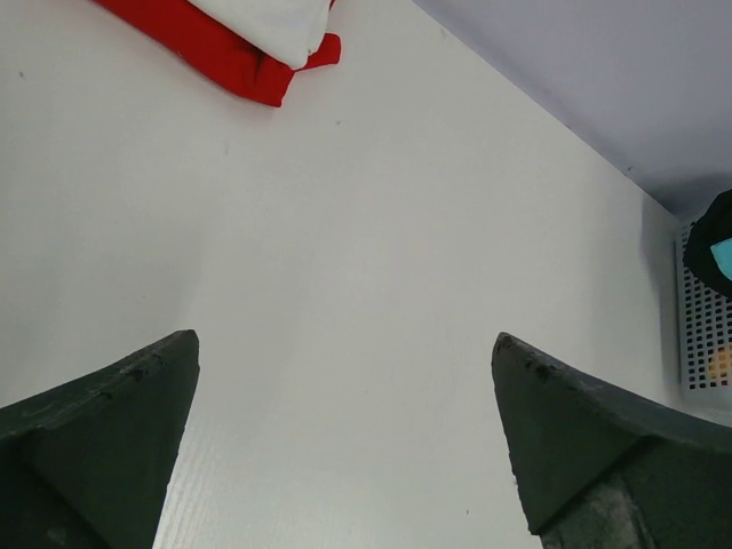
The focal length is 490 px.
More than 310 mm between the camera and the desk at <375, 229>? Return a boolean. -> True
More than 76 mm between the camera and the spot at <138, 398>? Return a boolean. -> True
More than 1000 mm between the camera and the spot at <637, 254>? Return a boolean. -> False
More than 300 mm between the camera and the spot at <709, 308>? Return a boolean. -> True
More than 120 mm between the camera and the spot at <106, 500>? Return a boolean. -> False
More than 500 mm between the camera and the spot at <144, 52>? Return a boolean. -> False
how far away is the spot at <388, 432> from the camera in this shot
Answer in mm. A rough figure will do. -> 391 mm
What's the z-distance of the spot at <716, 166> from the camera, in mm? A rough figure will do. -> 694 mm
